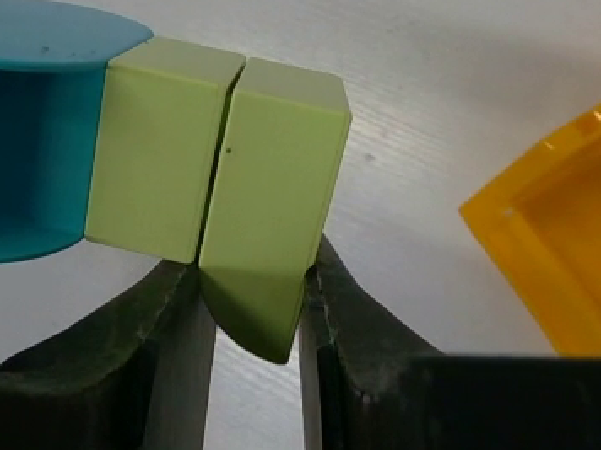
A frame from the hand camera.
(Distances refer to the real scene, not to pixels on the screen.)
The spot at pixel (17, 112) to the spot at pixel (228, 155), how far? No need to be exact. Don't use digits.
four centimetres
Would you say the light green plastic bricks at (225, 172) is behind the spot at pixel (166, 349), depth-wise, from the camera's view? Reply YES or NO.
YES
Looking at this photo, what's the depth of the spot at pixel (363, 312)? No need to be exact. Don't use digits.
ten centimetres
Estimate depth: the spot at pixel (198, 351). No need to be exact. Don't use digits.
thirteen centimetres
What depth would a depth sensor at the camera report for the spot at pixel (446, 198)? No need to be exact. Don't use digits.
thirty-two centimetres
